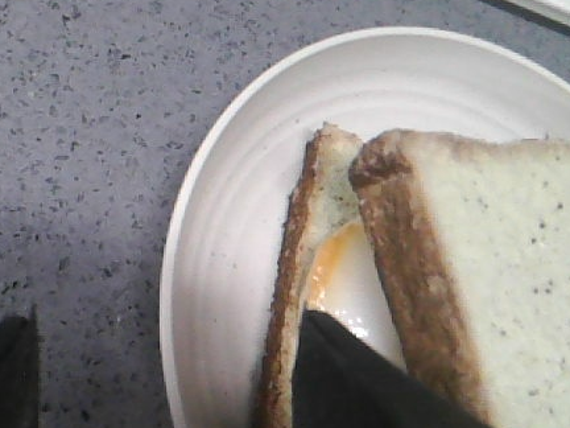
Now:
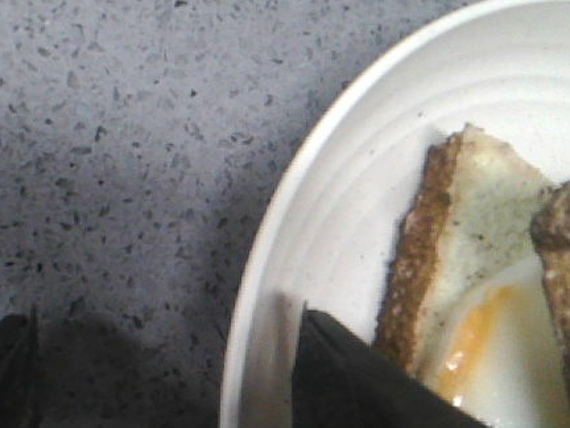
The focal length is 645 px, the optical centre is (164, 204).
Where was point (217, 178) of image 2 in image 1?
[158, 173]
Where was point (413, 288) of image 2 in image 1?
[295, 235]
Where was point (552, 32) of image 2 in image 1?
[383, 59]
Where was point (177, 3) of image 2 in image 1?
[123, 56]
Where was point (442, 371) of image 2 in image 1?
[310, 281]
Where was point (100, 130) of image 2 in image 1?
[74, 143]
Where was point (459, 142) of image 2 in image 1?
[320, 134]
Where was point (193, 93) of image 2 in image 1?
[138, 116]
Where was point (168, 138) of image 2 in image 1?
[122, 147]
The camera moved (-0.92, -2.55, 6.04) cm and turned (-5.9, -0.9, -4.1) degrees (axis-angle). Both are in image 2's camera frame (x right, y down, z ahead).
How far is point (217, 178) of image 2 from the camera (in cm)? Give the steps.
In image 1: (158, 173)
Lens distortion: small
With the camera's turn undone = (158, 173) rotated by (5.9, 0.9, 4.1) degrees = (173, 106)
Shift in y = 106 - 178 = -72 px
Pixels from centre = 106 - 204 = -98 px
Depth = (focal length * move down - pixels from centre * move ahead) / shift = (645 * (-2.55) - (-98) * 6.04) / (-72) = (-1644.75 - (-591.92)) / (-72) = -1052.83 / (-72) = 14.6 cm
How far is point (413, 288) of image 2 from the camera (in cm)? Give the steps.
In image 1: (295, 235)
Lens distortion: small
With the camera's turn undone = (295, 235) rotated by (5.9, 0.9, 4.1) degrees = (305, 178)
Shift in y = 178 - 288 = -110 px
Pixels from centre = 178 - 204 = -26 px
Depth = (focal length * move down - pixels from centre * move ahead) / shift = (645 * (-2.55) - (-26) * 6.04) / (-110) = (-1644.75 - (-157.04)) / (-110) = -1487.71 / (-110) = 13.5 cm
